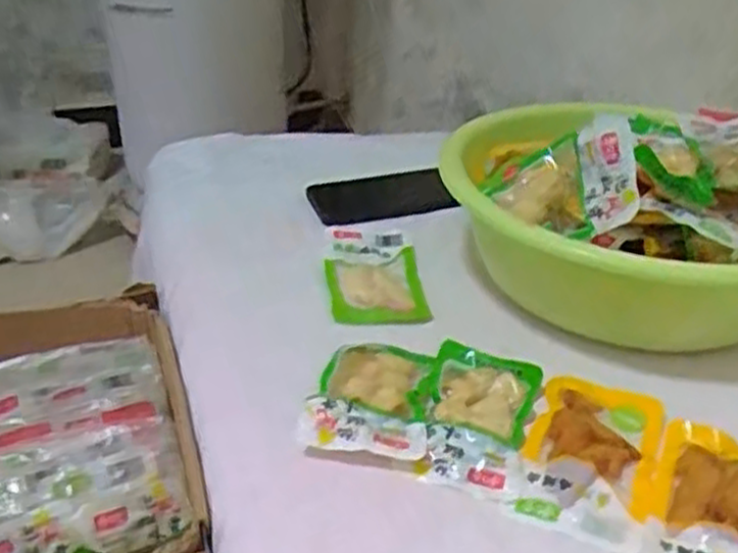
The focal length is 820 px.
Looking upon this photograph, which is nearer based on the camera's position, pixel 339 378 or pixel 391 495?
pixel 391 495

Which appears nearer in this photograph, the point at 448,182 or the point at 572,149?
the point at 572,149

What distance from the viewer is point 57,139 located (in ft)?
6.438

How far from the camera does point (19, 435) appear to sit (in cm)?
62.3

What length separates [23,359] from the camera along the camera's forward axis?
0.673 metres

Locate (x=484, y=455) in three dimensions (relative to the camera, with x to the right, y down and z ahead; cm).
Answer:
(7.3, 11.3, 51.2)

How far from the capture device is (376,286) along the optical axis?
66.8 cm

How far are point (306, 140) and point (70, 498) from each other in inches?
21.13

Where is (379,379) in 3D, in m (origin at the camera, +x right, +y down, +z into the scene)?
(0.007, 0.070, 0.558)

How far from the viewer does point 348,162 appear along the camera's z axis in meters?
1.013

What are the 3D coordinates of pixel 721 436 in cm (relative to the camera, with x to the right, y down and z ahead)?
(23.2, 10.5, 53.4)

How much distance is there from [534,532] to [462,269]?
0.285m

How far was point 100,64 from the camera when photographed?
6.425 ft

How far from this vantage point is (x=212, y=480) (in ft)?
1.747

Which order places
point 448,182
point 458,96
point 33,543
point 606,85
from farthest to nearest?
point 458,96 > point 606,85 > point 448,182 > point 33,543

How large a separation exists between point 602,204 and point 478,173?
0.486ft

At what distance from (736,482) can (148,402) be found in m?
0.432

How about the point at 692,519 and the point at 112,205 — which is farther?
the point at 112,205

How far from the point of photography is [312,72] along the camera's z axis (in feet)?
6.606

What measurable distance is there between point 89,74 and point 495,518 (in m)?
1.886

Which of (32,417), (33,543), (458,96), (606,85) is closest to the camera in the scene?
(33,543)

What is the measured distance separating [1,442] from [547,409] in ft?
1.331

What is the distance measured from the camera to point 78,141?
1991mm
